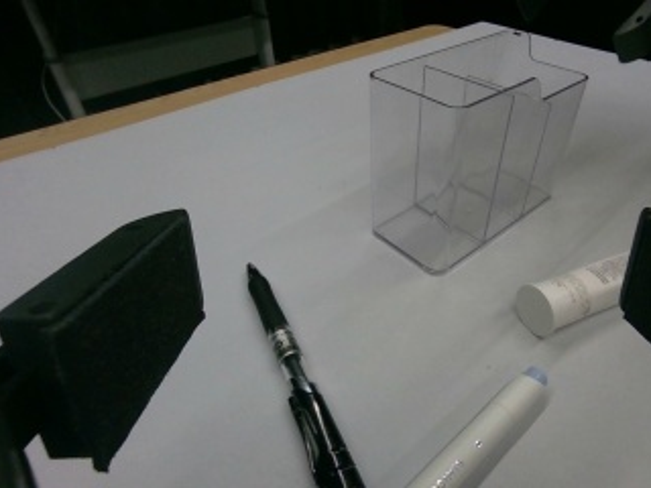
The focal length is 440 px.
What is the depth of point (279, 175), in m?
0.35
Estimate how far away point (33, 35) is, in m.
1.38
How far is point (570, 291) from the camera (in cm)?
21.3
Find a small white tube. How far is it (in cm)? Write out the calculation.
Position in the image: (560, 299)
Edge pixels: (569, 273), (583, 317)
Size in pixels = √((583 − 569)² + (317 − 273)²) = 46 px
Real size ≈ 2.3 cm
Distance = focal length × real size ÷ size in pixels = 440 × 2.3 ÷ 46 = 22.0 cm
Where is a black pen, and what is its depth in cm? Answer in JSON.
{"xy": [332, 462], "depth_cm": 16.8}
